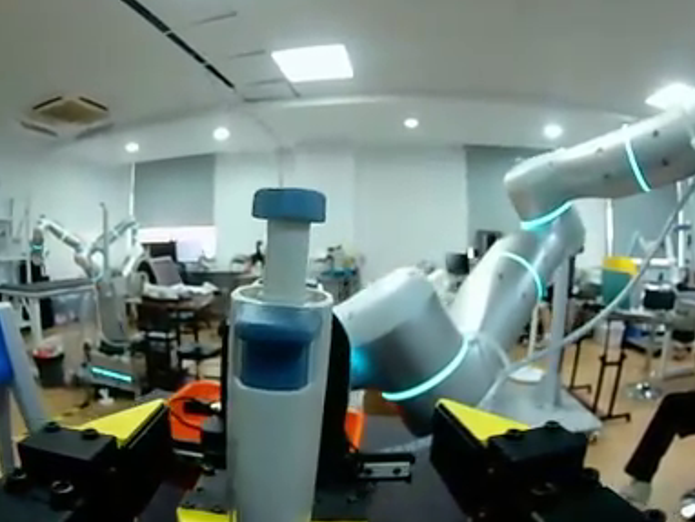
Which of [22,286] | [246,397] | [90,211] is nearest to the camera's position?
[246,397]

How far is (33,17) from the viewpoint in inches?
58.45

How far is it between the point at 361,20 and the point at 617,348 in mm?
4177

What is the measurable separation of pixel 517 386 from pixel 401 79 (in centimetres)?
282.6

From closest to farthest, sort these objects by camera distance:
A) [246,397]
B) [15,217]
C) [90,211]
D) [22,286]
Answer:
[246,397], [22,286], [15,217], [90,211]

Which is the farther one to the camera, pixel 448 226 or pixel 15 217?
pixel 448 226

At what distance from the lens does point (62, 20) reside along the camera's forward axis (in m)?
1.652

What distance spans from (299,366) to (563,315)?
2.479m

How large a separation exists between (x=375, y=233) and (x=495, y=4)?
3.620 m

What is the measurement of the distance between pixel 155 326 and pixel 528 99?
420.2 cm

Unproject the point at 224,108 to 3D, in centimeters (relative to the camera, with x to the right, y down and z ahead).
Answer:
(-128.1, -165.6, 377.4)

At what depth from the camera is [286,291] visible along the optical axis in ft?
0.285

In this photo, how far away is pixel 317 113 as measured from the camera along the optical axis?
406.1cm

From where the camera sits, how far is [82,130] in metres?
3.830

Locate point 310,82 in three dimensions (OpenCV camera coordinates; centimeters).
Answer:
(-32.1, -171.9, 343.6)

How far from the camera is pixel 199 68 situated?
286.7 cm

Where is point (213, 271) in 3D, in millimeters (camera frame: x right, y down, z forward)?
(-1873, 155, 5216)

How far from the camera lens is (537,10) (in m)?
1.950

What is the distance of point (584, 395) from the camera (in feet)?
8.081

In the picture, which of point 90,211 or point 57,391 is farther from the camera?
point 90,211

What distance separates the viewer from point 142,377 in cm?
232.4

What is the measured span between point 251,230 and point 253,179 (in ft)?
2.503

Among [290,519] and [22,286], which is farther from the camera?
[22,286]
